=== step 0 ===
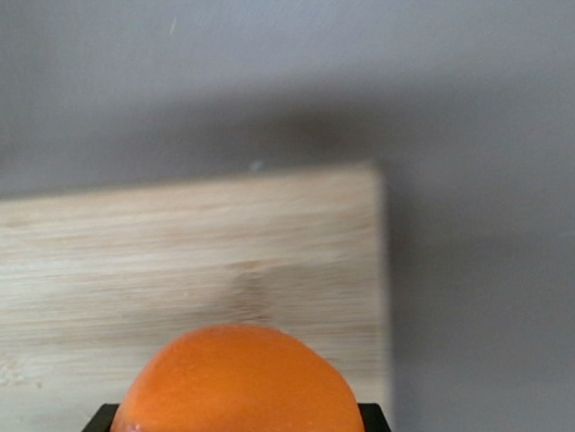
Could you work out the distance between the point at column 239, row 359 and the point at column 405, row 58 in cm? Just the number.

13.2

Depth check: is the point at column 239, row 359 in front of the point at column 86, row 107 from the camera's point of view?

yes

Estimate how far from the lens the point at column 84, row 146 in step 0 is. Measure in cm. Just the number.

20.5

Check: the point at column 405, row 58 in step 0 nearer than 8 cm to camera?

no

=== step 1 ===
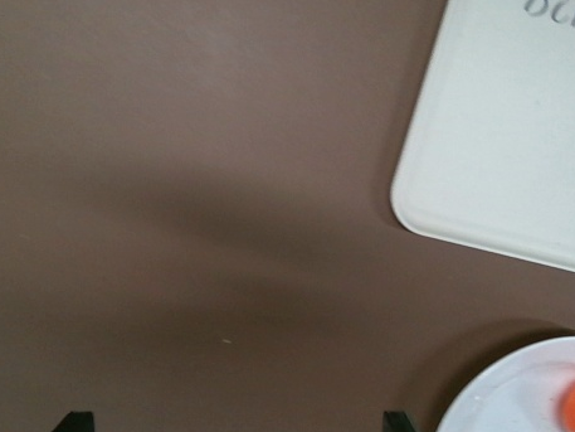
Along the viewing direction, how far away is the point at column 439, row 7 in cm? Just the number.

37.4

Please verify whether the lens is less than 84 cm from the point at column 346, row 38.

yes

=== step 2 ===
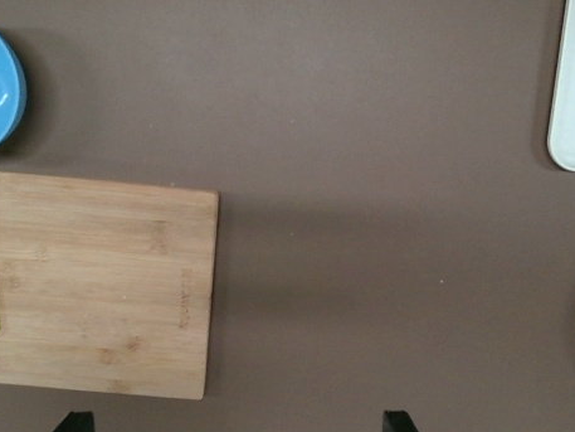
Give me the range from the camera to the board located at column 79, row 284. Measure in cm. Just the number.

50.5

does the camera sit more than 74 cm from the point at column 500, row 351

no

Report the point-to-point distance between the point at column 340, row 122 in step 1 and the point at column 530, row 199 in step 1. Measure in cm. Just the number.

17.5

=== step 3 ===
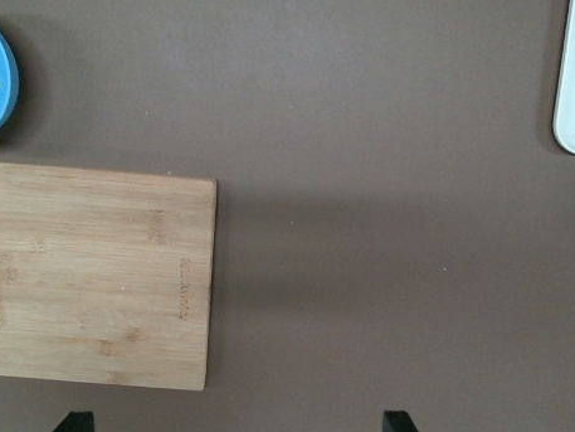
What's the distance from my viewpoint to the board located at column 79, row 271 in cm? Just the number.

49.9

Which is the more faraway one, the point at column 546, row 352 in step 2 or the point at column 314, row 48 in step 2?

point at column 546, row 352 in step 2

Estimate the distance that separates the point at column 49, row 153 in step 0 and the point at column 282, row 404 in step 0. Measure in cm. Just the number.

15.5

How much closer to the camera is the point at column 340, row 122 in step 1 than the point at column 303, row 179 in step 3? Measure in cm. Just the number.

12.8

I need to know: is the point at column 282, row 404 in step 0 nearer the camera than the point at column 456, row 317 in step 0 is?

yes

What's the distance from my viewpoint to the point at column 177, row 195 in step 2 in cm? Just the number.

49.4

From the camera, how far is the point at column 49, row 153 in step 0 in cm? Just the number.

20.6

